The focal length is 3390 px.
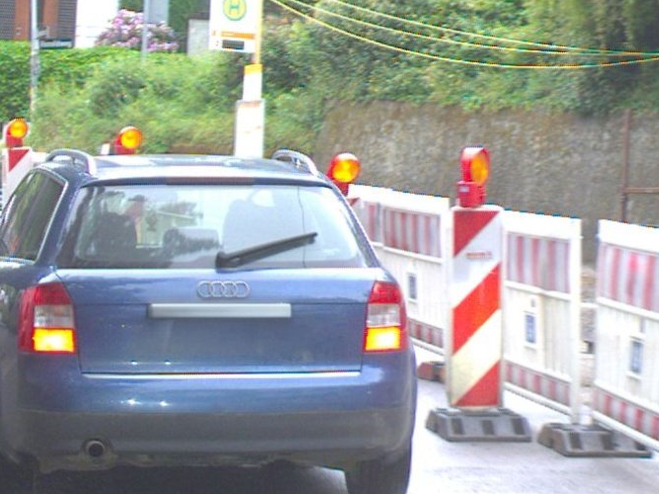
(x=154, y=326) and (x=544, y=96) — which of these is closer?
(x=154, y=326)

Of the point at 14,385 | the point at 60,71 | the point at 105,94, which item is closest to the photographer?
the point at 14,385

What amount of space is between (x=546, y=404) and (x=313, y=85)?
32555mm

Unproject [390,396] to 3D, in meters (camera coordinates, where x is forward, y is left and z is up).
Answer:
(12.48, -0.23, -0.55)

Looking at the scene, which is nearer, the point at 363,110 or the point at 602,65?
the point at 602,65

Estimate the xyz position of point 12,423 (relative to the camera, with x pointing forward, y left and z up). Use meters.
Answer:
(13.69, 1.28, -0.70)

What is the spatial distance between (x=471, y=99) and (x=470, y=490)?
1244 inches

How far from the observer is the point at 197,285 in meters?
12.4

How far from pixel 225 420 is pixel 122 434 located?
384mm

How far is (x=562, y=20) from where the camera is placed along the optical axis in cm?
4470

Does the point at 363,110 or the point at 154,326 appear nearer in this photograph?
the point at 154,326

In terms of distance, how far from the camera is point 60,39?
70.8 m

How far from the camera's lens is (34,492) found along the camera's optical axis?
12.7 m

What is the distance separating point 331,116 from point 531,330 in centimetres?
3249

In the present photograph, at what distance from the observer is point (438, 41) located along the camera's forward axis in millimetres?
47248

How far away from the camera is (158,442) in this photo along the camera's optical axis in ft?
40.6

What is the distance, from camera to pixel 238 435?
12417 millimetres

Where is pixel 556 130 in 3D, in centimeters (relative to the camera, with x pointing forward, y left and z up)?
(4373, -294, 149)

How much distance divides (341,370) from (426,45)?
3524 centimetres

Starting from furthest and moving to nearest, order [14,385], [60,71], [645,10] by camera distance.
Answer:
1. [60,71]
2. [645,10]
3. [14,385]

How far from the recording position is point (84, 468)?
41.4ft

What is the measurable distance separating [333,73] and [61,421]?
39.2 metres

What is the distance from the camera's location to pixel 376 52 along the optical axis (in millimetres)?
48896
